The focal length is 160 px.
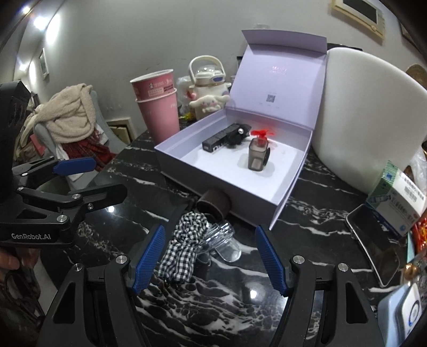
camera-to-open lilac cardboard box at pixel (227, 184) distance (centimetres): 19.9
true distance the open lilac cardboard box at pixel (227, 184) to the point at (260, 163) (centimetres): 10.6
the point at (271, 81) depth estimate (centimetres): 31.5
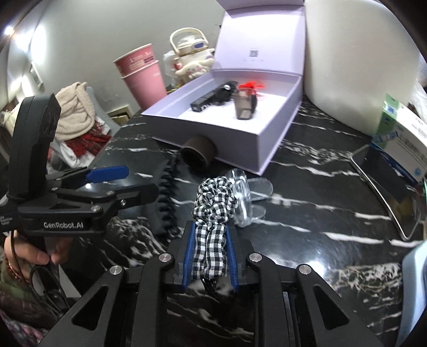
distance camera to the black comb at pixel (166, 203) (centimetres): 18.5
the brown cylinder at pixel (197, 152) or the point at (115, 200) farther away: brown cylinder at pixel (197, 152)
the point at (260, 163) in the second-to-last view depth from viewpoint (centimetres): 27.4
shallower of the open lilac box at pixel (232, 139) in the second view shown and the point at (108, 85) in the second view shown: open lilac box at pixel (232, 139) in the second view shown
